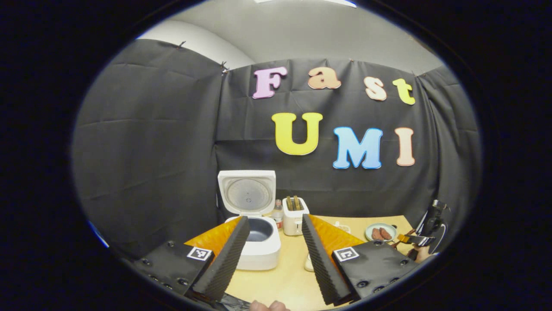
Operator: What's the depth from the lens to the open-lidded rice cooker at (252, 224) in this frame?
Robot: 627 millimetres
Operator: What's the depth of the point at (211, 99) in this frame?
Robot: 1111 millimetres
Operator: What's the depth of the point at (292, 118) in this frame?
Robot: 962 millimetres
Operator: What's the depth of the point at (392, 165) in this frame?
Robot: 722 millimetres
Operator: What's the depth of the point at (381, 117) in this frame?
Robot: 725 millimetres
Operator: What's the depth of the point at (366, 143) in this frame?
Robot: 793 millimetres
